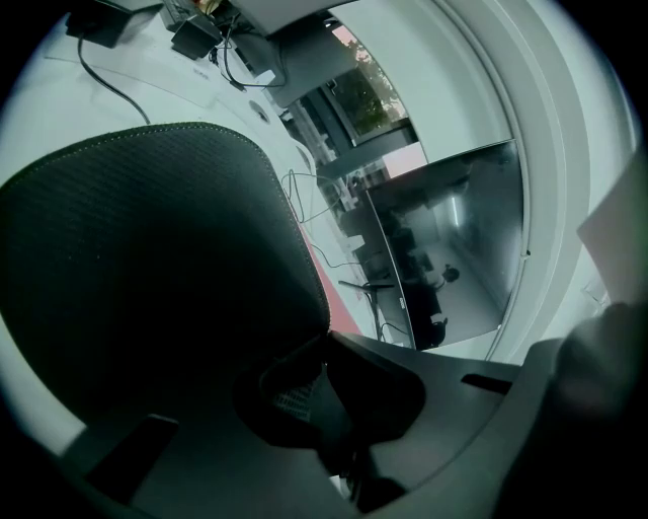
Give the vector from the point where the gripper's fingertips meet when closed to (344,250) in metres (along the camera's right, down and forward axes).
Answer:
(0.051, -0.070, 0.327)

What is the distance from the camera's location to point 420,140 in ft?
1.62

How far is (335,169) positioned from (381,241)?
1.739ft

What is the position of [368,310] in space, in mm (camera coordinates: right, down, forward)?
(136, 169, 455)

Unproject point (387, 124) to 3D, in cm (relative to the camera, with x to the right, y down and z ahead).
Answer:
(28.4, -59.9, 53.8)

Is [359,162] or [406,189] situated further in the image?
[359,162]

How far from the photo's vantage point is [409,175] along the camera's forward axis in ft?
0.80

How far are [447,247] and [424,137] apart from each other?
54.2 centimetres

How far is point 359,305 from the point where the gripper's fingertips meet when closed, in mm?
317

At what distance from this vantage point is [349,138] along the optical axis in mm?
612

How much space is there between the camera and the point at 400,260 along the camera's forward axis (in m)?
0.33

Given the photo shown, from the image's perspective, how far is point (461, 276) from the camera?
1.026 feet

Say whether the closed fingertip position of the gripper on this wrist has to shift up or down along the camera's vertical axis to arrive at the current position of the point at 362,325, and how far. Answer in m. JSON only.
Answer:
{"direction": "down", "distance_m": 0.129}

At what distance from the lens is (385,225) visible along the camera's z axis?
0.30 meters

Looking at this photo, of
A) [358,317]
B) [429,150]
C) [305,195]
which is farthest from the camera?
[429,150]

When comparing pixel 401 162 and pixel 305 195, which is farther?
pixel 401 162

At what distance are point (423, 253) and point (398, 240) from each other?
0.230ft

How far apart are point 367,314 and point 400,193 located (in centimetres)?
34.3

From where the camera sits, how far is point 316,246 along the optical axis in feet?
0.92

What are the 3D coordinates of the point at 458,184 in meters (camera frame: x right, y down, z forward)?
(0.256, -0.137, 0.223)

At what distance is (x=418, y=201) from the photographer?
0.857ft

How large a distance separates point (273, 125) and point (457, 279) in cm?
59.5

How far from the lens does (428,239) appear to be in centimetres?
29.3

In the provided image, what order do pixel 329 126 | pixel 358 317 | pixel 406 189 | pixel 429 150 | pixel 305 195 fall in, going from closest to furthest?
pixel 406 189 < pixel 305 195 < pixel 358 317 < pixel 429 150 < pixel 329 126

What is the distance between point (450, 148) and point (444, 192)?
52.9cm

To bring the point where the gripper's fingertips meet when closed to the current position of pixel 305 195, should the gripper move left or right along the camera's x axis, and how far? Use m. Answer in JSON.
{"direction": "left", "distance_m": 0.050}

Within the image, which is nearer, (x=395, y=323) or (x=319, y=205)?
(x=319, y=205)
